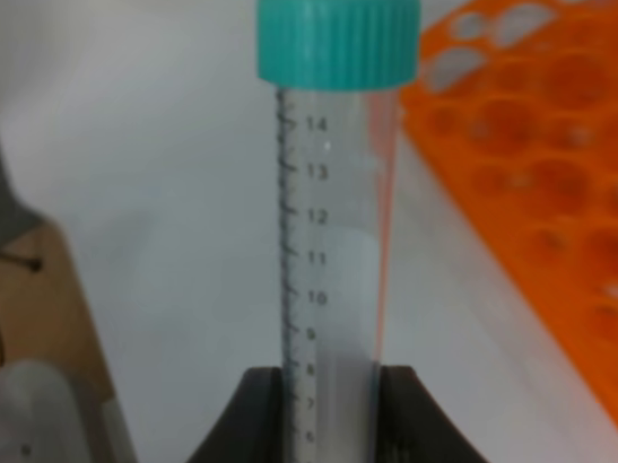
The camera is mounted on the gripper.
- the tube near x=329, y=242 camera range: 93 mm
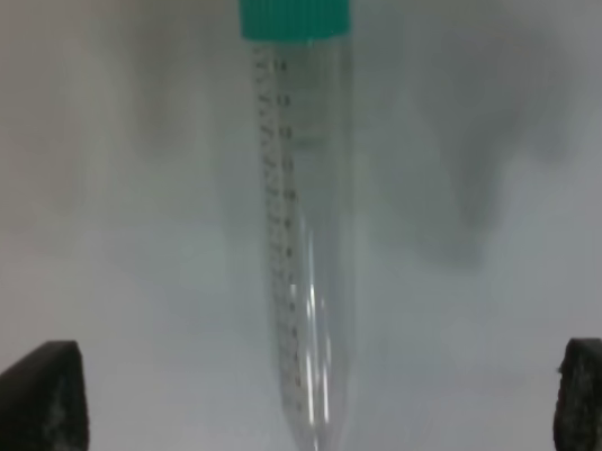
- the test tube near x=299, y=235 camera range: 169 mm
